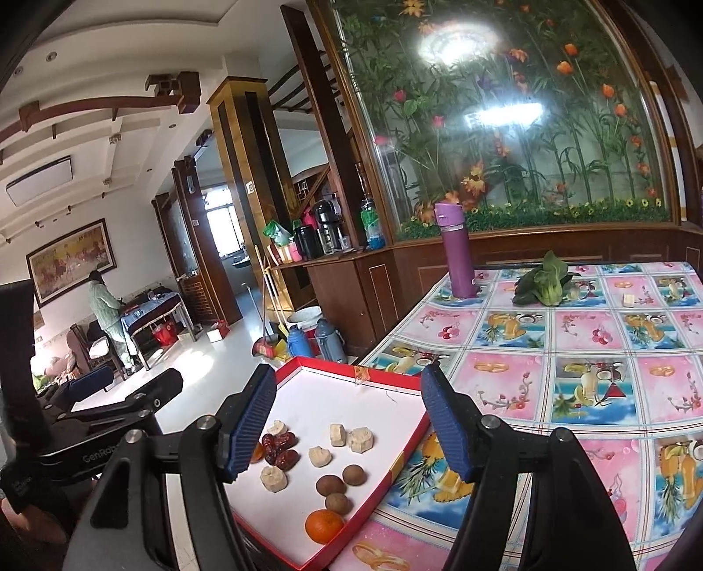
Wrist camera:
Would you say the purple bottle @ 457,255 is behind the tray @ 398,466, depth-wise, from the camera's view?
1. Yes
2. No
1.
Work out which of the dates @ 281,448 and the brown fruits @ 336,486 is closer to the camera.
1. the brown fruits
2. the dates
1.
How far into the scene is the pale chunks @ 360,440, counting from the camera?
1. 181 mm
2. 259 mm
2.
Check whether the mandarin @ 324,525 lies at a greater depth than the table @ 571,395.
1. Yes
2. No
2.
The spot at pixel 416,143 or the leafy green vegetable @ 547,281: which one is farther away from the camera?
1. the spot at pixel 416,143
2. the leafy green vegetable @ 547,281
1.
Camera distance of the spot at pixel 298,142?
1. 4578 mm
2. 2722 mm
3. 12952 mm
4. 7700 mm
1.
